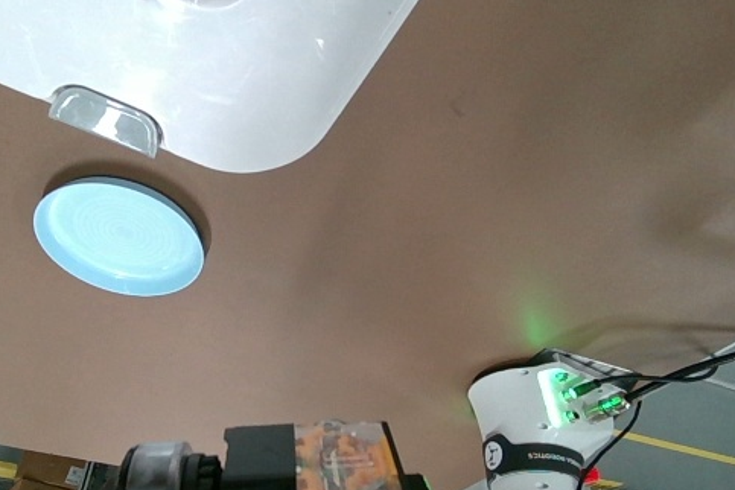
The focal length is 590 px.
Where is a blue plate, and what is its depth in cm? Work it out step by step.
Location: (113, 233)
Endpoints: (36, 215), (203, 256)
Size in pixels = sqrt((203 - 36)**2 + (256 - 215)**2) = 172 px
Real size ~ 18.4 cm
Depth = focal length * real size / size in pixels = 590 * 18.4 / 172 = 63.1 cm
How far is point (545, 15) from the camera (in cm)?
43.9
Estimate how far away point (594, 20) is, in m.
0.44
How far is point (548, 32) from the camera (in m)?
0.45
